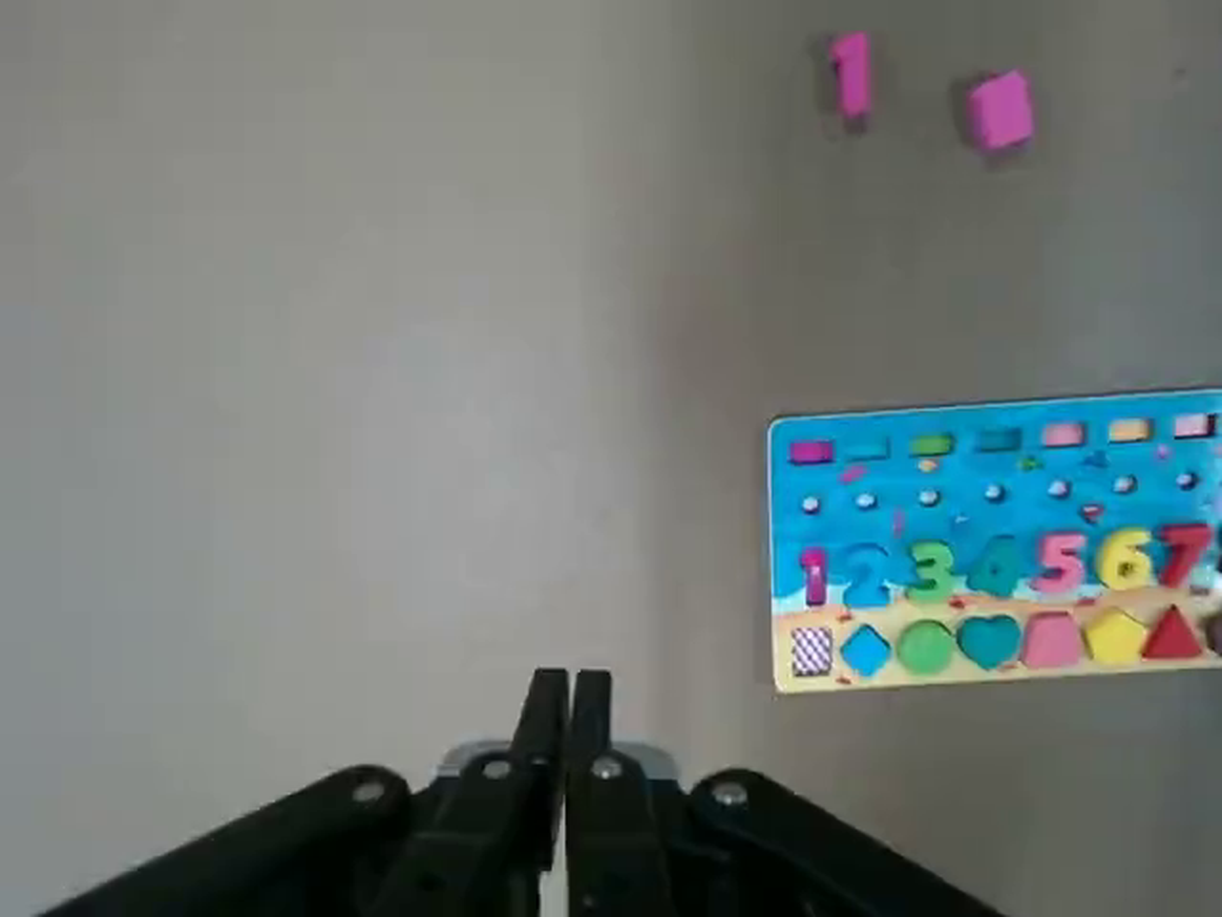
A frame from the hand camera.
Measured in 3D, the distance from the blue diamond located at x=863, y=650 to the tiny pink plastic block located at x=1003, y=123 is 310mm.
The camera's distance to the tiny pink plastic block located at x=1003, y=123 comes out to 382mm.
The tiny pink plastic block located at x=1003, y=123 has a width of 28mm.
